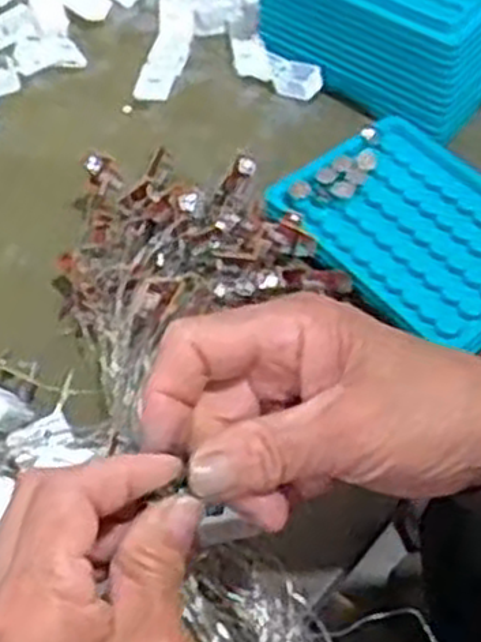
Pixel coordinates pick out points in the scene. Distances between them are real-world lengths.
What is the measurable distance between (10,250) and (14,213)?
2.4 centimetres

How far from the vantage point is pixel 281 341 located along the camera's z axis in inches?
13.34

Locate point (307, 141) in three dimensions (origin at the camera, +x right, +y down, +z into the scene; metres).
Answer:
(0.038, -0.102, 0.563)

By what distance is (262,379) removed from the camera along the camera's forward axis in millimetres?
353

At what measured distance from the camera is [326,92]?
569 millimetres

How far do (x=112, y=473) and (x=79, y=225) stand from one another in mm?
238

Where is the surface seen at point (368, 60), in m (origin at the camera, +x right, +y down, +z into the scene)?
(0.071, -0.143, 0.545)

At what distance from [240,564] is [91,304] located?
148 millimetres

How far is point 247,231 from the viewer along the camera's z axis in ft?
1.601

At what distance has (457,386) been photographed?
336 millimetres

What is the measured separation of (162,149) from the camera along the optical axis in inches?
21.55

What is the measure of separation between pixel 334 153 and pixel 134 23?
0.177 meters

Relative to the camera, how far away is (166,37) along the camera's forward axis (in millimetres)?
609

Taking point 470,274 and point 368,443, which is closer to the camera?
point 368,443

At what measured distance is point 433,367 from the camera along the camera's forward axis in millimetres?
337

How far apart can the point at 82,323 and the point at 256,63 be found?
0.659ft

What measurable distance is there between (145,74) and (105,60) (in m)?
0.034

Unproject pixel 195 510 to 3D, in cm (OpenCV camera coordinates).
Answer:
(-1.4, 6.2, 33.1)

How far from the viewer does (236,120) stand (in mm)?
571
